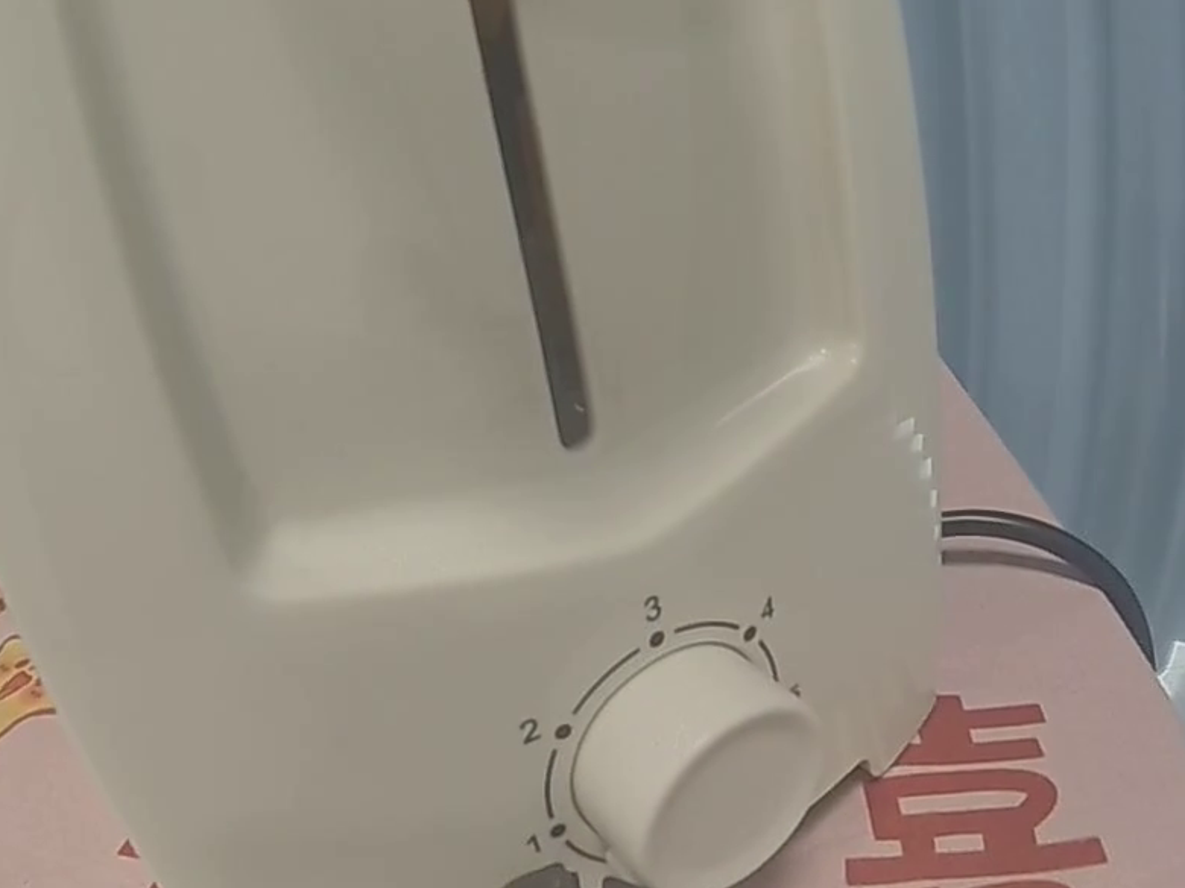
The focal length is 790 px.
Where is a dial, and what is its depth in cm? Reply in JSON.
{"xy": [685, 765], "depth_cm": 8.1}
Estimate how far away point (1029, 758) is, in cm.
12.6
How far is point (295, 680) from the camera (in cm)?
7.2
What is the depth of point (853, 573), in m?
0.107
